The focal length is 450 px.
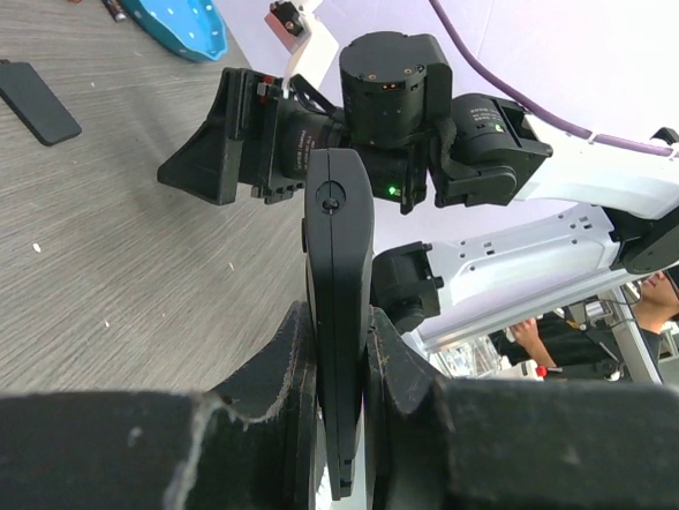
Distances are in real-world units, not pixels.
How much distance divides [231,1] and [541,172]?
0.590 m

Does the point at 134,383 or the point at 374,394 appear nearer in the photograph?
the point at 374,394

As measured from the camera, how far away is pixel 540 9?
653 mm

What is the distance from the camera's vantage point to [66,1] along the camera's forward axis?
39.1cm

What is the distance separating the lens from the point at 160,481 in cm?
3.0

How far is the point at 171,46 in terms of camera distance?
498mm

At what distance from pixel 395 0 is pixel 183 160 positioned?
48.7 centimetres

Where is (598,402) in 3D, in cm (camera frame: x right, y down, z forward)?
(2.0, 1.1, 3.3)

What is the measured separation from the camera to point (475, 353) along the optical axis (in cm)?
109.2

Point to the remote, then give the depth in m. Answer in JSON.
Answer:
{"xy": [338, 290], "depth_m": 0.092}

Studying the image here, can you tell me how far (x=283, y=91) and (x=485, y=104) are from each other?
0.156 m

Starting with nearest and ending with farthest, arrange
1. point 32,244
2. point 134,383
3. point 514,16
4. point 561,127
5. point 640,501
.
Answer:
1. point 640,501
2. point 32,244
3. point 134,383
4. point 561,127
5. point 514,16

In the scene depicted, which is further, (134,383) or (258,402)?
(134,383)

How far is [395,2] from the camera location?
0.678 metres

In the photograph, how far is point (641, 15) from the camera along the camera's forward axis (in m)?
0.632

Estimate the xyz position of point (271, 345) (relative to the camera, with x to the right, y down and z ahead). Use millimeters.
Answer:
(-15, 21, 103)

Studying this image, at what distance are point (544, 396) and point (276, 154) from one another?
0.336 meters

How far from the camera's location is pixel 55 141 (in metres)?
0.316
